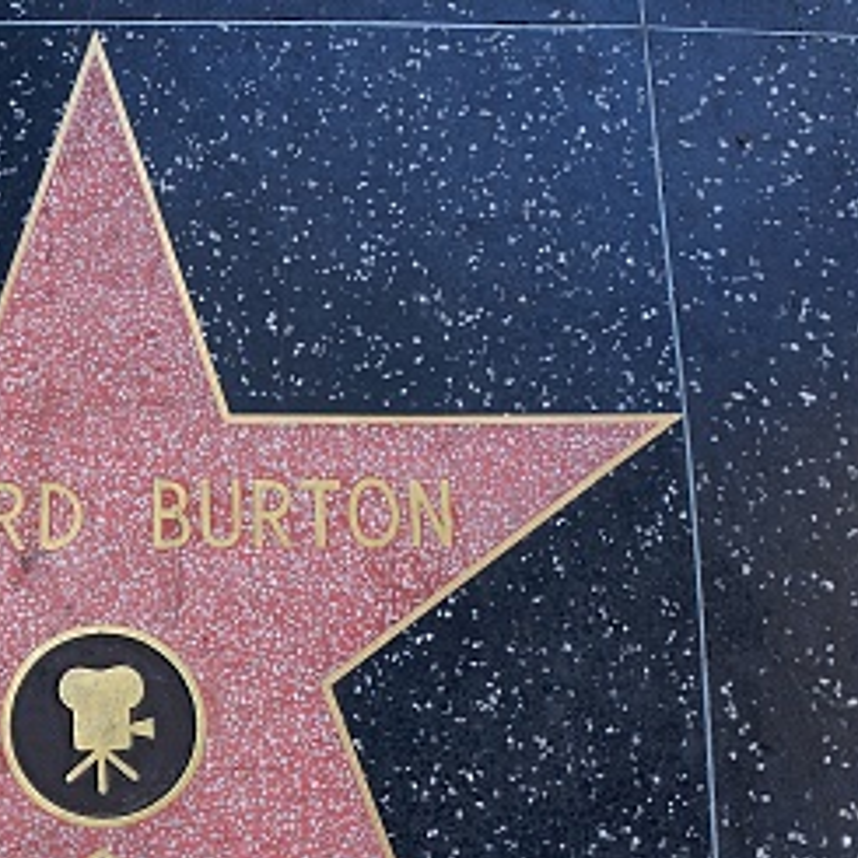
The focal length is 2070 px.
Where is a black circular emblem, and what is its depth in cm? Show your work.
Position in the image: (103, 726)
Opposite edges: (5, 709), (201, 740)
Span in pixels = sqrt((201 - 5)**2 + (740 - 709)**2) = 198 px
Real span ~ 15.1 cm
Depth = focal length * real span / span in pixels = 2070 * 15.1 / 198 = 157.9 cm
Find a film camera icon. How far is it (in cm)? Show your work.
Position in the image: (103, 719)
Opposite edges: (103, 670), (103, 793)
Span in pixels = 793 - 670 = 123 px
Real span ~ 9.3 cm
Depth = focal length * real span / span in pixels = 2070 * 9.3 / 123 = 156.5 cm
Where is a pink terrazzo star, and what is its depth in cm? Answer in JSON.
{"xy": [124, 569], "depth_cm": 159.8}
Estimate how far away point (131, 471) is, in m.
1.612
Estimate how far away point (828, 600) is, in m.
1.617
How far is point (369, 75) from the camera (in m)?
1.680
